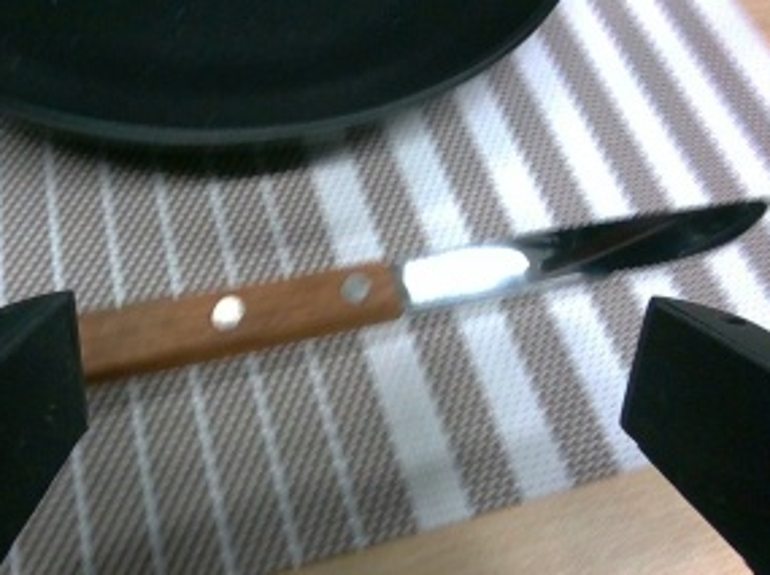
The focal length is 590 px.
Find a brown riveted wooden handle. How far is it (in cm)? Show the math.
Position in the image: (149, 336)
Edge pixels: (235, 289), (246, 350)
Span in the image = √((246 - 235)² + (350 - 289)²) = 62 px
Real span ≈ 1.3 cm
Distance = focal length · real span / span in the image = 590 · 1.3 / 62 = 12.4 cm
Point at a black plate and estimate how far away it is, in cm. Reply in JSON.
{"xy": [133, 58], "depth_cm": 15.4}
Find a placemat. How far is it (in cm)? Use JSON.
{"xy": [263, 462], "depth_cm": 11.9}
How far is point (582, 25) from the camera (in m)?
0.177
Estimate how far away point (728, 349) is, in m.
0.072
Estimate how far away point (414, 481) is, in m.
0.119
